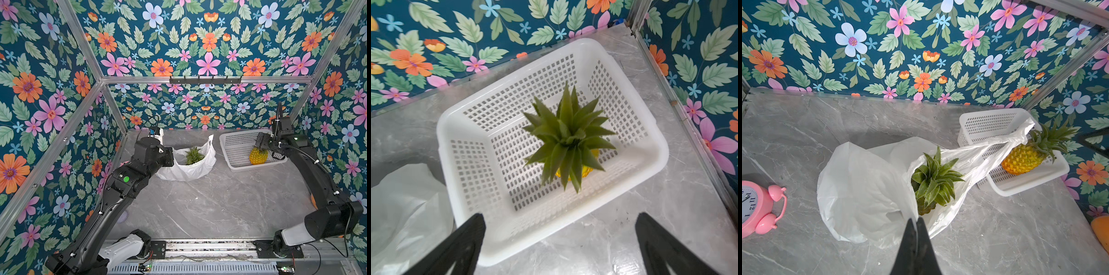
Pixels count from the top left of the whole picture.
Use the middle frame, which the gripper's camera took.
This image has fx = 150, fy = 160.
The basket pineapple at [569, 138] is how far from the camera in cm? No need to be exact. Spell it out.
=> sixteen centimetres
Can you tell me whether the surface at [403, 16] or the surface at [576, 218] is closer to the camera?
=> the surface at [576, 218]
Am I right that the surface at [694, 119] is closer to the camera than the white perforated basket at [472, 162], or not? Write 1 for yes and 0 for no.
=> 0
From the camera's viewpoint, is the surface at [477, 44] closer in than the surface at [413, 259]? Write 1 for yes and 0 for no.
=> 0
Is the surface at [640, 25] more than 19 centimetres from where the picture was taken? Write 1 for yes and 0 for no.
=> 1
